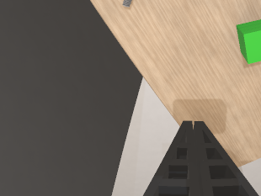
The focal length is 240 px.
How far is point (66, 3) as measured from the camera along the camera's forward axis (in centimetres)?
79.7

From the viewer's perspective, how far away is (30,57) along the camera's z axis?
1.835 ft

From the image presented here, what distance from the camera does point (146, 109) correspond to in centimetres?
153.7

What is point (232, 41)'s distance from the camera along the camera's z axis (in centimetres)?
27.7

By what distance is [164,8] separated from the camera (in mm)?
272

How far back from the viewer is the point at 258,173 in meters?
1.742

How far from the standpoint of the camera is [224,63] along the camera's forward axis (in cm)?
29.6

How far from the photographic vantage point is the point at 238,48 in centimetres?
28.0

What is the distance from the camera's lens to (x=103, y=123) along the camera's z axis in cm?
71.4
